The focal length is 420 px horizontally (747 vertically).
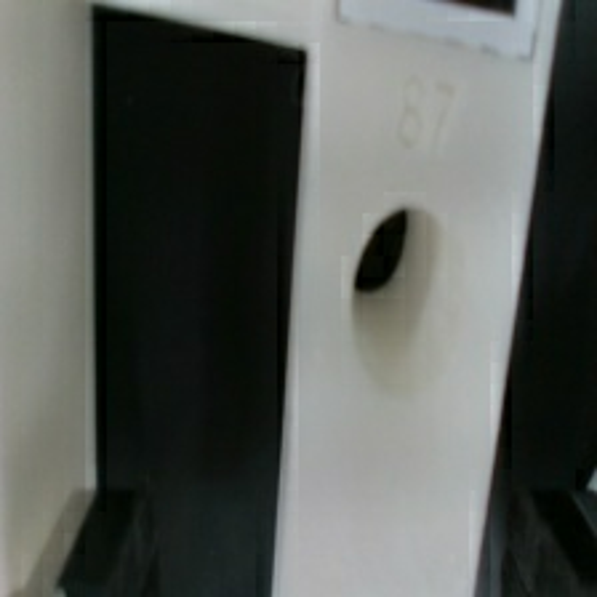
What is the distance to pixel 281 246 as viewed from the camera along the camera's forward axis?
8.8 cm

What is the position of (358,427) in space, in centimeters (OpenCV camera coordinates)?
(0.8, 1.1, 6.3)

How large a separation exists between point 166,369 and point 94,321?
0.01m

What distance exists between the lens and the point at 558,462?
9.8 centimetres

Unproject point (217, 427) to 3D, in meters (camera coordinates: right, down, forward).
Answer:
(-0.019, 0.017, 0.093)

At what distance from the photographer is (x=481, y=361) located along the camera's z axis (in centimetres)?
6.2

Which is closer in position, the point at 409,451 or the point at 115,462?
the point at 409,451

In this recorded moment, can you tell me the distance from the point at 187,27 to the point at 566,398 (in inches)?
3.65

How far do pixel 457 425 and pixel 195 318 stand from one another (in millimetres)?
53

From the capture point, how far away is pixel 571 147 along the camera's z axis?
88 millimetres

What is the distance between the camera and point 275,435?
0.09m

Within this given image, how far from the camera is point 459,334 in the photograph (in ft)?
0.20

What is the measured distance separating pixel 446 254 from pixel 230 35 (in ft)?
0.15

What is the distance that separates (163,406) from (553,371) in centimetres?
8.6

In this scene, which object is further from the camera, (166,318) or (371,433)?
(166,318)

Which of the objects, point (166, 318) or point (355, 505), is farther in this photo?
point (166, 318)

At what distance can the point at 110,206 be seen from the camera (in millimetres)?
85

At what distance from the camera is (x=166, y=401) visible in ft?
0.30

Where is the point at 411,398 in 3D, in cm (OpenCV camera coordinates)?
(1.6, 0.9, 6.3)

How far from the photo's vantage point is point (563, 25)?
0.08 m

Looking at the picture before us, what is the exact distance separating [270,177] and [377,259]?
0.02 metres
